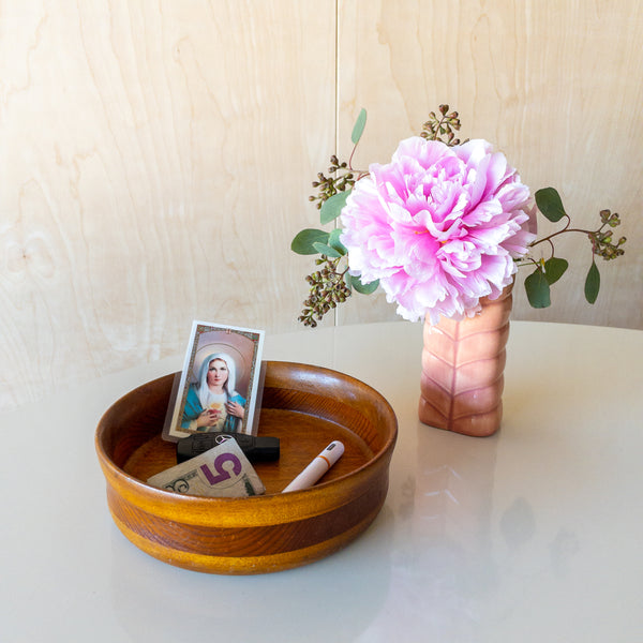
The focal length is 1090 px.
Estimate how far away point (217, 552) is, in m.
0.81
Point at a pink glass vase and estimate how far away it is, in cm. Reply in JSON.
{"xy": [466, 370], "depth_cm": 101.6}
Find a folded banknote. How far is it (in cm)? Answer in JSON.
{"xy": [212, 474], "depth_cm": 88.6}
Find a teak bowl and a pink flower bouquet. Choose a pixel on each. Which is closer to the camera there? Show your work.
Teak bowl: pixel (269, 513), depth: about 78.8 cm
Pink flower bouquet: pixel (436, 227), depth: about 88.5 cm
Comparison: 78.8 < 88.5
Answer: teak bowl
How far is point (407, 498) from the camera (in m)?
0.93
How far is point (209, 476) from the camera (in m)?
0.88
